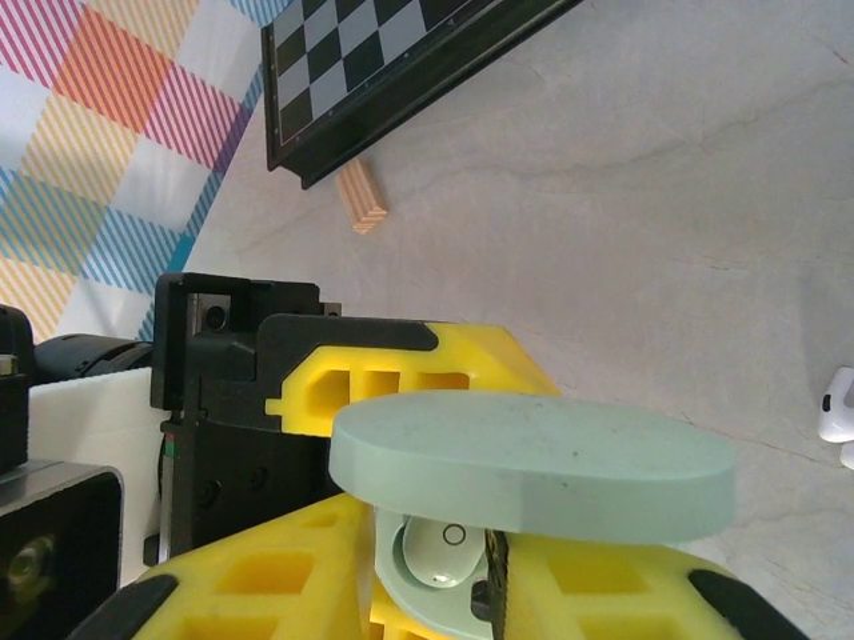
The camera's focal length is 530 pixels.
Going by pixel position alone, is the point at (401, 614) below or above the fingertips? Below
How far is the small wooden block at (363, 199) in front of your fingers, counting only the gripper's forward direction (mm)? 350 mm
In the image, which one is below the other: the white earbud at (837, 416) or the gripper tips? The gripper tips
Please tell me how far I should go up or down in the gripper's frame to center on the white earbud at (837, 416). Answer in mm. 57 mm down
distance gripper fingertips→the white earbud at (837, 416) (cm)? 21 cm
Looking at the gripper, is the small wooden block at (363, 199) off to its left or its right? Left
